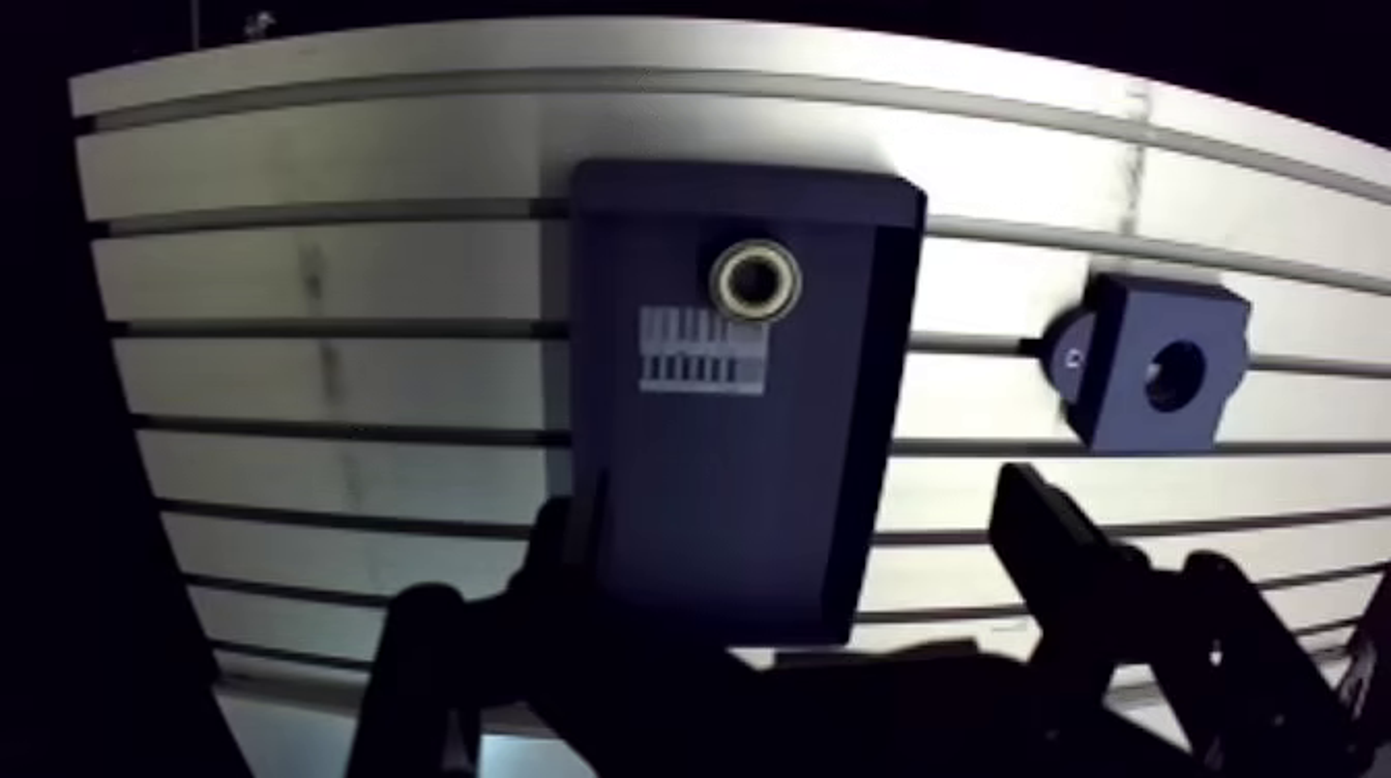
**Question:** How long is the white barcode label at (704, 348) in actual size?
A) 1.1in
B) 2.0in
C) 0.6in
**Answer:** B)

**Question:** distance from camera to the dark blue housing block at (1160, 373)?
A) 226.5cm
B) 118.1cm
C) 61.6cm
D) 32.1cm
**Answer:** D)

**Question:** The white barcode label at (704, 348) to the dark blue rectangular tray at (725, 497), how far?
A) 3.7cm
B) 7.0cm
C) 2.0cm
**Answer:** B)

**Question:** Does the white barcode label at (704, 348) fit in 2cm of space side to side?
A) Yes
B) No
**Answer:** B)

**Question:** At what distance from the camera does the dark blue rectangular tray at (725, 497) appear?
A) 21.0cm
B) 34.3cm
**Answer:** B)

